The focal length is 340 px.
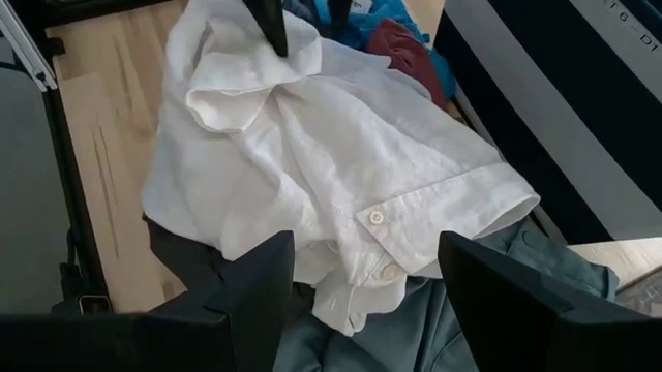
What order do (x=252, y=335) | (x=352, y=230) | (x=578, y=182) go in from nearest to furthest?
(x=252, y=335)
(x=352, y=230)
(x=578, y=182)

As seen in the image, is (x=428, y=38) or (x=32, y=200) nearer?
(x=32, y=200)

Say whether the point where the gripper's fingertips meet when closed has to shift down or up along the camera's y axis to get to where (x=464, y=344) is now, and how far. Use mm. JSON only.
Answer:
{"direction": "down", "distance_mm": 130}

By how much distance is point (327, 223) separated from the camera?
0.734 feet

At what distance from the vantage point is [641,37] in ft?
0.79

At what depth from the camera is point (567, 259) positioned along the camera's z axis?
371 mm

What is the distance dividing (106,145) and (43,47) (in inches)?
6.90

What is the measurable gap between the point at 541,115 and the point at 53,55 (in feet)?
2.08

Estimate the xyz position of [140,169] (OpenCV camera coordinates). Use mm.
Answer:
(-247, -22, 418)

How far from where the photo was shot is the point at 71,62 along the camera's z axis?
46.2 centimetres

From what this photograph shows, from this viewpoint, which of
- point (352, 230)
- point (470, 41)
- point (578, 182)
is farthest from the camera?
point (470, 41)

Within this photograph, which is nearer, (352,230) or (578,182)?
(352,230)

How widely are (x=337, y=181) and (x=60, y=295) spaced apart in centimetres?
34.4

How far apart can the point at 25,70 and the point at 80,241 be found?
265 millimetres

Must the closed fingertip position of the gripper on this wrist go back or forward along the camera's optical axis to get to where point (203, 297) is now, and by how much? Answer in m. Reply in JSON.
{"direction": "back", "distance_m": 0.046}

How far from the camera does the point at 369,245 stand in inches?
8.70

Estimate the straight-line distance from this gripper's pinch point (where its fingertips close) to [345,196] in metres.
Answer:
0.12

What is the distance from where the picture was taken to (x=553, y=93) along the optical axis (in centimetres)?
33.4

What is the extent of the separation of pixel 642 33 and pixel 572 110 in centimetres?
9.0

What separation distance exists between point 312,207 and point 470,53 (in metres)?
0.33

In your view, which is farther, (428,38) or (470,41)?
(428,38)

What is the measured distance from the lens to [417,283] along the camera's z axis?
316 mm

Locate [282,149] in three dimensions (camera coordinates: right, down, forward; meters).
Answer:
(-0.039, -0.028, 0.244)

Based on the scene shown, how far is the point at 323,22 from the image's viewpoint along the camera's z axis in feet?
1.49

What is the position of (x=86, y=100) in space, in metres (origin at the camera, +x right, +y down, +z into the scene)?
(-0.336, -0.117, 0.443)

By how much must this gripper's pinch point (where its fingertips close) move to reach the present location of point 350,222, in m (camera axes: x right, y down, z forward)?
(-0.002, 0.005, 0.112)

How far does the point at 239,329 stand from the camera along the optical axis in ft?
0.20
